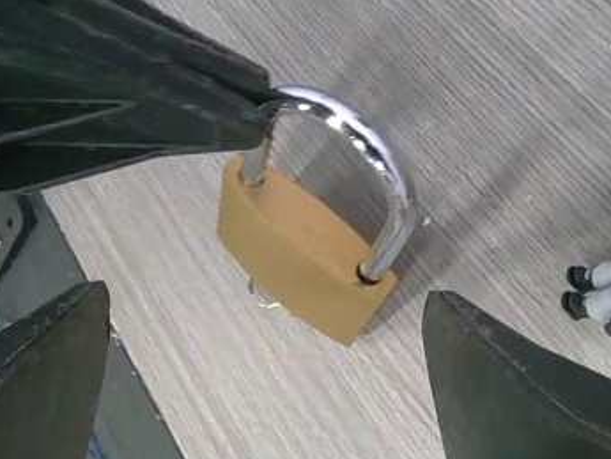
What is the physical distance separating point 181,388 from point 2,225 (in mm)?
167

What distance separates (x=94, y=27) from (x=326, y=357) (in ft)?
0.52

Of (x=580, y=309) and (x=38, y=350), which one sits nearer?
(x=38, y=350)

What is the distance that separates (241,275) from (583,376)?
0.21 meters

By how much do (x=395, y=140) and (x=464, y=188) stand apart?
0.102 ft

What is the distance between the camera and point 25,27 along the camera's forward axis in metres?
0.14

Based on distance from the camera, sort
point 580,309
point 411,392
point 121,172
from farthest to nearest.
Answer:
point 121,172 > point 411,392 > point 580,309

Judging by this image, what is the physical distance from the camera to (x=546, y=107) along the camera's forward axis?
21.0 cm

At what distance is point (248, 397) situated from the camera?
0.973ft

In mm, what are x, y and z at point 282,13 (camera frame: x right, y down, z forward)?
(-9, -85, 272)

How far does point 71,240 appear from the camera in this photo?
0.38 m

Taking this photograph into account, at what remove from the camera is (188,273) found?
316mm

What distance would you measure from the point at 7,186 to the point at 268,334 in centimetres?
13.5

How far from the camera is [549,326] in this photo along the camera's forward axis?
0.21 m

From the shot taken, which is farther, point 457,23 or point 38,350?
point 457,23

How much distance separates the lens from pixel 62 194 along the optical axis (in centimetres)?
37.7

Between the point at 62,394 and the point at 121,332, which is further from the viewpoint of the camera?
the point at 121,332

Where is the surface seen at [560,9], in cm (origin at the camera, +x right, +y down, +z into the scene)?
(7.5, -6.5, 20.6)

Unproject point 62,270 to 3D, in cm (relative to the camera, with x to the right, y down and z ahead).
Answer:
(-13.5, 2.3, 37.9)

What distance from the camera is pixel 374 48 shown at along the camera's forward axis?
0.25 meters

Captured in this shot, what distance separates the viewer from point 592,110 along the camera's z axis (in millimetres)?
202

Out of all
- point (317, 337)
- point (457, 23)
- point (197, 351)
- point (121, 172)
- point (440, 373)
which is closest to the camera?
point (440, 373)

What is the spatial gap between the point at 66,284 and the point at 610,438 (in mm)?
346
